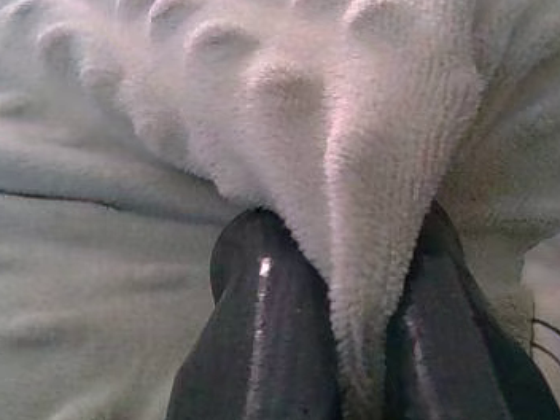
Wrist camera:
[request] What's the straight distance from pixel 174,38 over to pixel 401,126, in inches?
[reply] around 2.1 in
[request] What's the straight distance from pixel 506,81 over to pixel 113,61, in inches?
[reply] around 2.7 in
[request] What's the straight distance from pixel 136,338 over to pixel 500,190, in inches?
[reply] around 2.4 in
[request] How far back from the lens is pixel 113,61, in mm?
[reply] around 117 mm
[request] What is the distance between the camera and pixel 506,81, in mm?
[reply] around 98 mm
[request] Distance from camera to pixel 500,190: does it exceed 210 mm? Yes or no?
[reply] no
